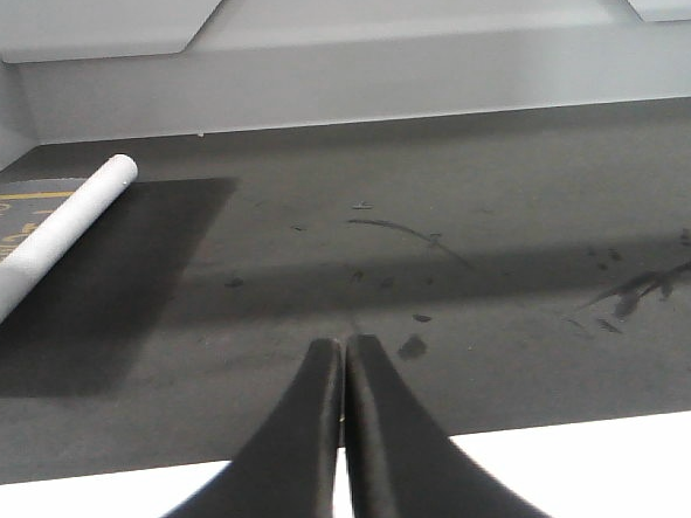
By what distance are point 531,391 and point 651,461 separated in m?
0.084

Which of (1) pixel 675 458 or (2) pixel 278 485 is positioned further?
(1) pixel 675 458

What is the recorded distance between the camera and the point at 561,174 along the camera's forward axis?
688mm

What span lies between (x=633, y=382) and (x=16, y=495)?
342 millimetres

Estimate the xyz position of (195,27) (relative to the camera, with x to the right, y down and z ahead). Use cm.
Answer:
(-22.9, -35.5, 87.2)

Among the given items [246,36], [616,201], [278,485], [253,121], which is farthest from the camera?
[253,121]

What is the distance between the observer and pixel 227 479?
2.80 inches

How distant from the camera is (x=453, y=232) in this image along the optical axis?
1.837ft

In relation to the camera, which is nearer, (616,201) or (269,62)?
(616,201)

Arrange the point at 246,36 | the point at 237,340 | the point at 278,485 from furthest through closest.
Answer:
the point at 246,36
the point at 237,340
the point at 278,485

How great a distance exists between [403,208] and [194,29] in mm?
490

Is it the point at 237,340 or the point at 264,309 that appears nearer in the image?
the point at 237,340

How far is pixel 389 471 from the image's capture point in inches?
2.84

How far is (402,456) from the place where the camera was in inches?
2.98

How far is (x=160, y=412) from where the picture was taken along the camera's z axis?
0.358 metres

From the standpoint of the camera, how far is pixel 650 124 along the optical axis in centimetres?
85.7

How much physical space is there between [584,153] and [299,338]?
1.698ft

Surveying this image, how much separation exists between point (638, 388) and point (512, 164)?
1.413 ft

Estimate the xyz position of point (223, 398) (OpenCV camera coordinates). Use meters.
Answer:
(-0.076, 0.087, 0.366)

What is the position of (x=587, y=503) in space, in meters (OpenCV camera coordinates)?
(0.106, 0.107, 0.263)

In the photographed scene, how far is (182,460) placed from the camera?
0.323m

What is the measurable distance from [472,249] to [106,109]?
2.270ft

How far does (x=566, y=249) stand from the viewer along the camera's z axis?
516 mm
